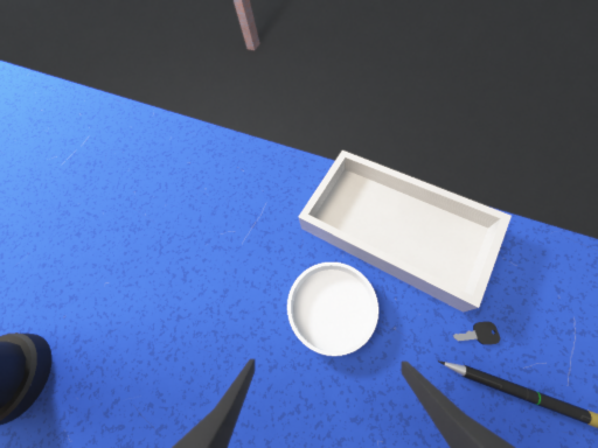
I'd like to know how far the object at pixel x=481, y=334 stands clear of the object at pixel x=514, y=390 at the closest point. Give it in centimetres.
approx. 2.1 cm
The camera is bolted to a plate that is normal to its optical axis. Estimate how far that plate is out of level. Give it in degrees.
approx. 26°
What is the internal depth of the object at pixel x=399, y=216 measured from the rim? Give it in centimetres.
approx. 2.5 cm
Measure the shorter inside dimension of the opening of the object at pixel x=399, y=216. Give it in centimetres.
approx. 9.1 cm
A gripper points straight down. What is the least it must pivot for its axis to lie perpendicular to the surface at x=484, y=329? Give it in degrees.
approx. 1°
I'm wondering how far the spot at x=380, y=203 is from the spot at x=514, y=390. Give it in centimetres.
approx. 21.5 cm
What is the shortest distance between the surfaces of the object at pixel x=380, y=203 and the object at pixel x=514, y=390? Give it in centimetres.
approx. 4.9 cm
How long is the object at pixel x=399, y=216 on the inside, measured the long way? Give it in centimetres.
approx. 18.0 cm
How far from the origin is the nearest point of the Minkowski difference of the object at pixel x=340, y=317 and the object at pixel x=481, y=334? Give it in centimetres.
approx. 7.6 cm
